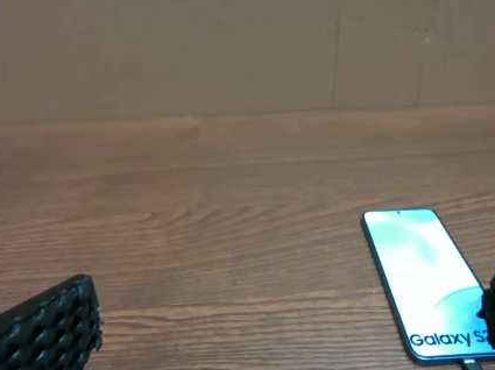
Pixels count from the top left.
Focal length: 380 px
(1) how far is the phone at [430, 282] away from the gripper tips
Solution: 24.8 centimetres
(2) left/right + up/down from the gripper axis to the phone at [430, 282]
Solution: right: 11.9 centimetres / down: 14.8 centimetres
